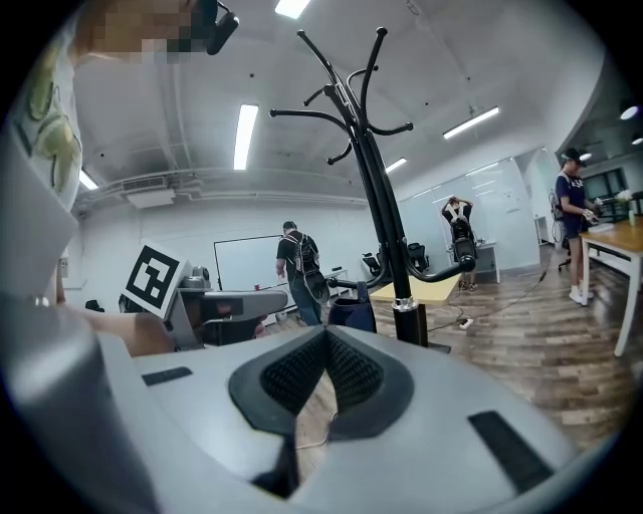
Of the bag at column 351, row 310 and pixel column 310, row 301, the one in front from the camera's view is the bag at column 351, row 310.
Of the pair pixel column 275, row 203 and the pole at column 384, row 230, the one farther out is pixel column 275, row 203.
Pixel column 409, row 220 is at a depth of 3.97 m.
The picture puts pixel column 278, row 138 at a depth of 2.75 m.
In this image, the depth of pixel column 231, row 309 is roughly 0.14 m.
